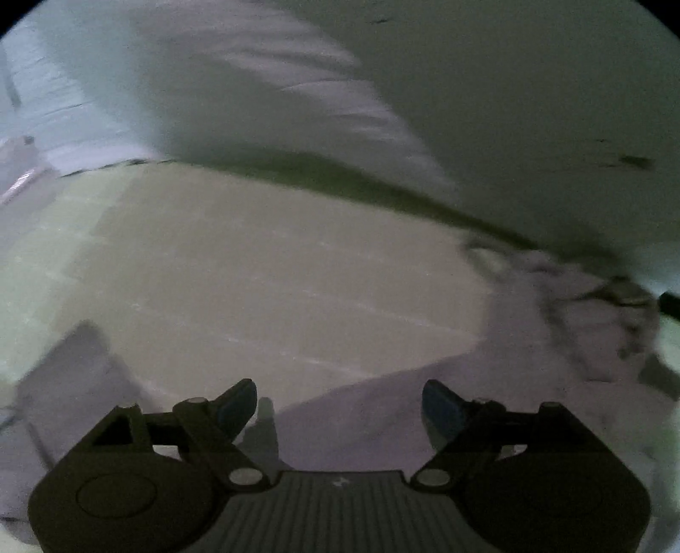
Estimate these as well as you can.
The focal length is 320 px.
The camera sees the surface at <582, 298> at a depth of 26.5 cm.
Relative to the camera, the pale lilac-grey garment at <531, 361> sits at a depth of 22.6 cm.
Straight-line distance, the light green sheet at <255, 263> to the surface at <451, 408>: 18.2 cm.
